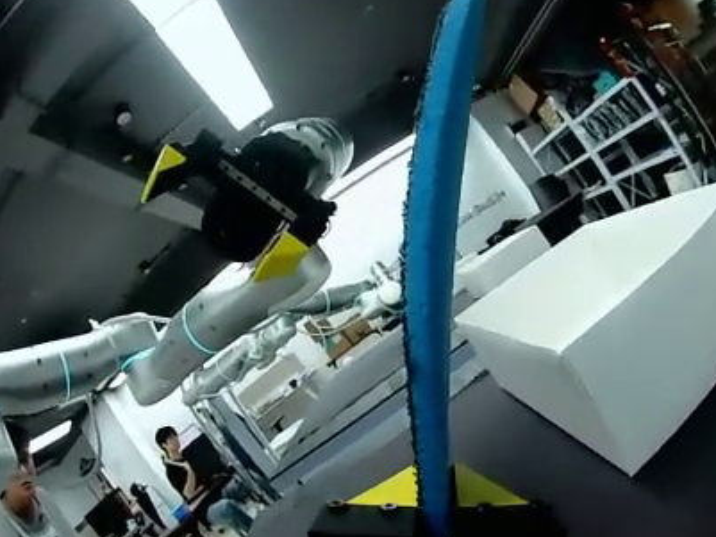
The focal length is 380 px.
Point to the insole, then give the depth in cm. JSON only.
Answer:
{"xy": [436, 245], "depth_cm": 6.7}

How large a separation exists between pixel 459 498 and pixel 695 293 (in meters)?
0.28

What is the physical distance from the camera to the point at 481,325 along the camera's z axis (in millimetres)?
435

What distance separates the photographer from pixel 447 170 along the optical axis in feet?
0.21

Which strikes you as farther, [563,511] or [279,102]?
[279,102]

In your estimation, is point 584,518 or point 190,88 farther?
point 190,88

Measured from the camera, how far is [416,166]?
0.07 meters

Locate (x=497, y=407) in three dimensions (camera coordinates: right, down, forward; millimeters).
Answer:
(210, 212, 516)

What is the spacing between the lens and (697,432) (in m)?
0.19

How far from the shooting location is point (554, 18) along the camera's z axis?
9.958ft

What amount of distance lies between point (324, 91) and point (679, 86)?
3620mm

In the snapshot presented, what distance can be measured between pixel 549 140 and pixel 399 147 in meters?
1.88

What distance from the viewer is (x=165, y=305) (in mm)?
4871

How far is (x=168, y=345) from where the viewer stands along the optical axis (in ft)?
1.90

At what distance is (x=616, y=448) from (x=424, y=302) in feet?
0.89

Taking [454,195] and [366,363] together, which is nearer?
[454,195]

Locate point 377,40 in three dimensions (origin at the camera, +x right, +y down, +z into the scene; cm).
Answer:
(7.2, -256.9, 365.5)

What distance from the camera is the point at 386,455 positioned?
637mm
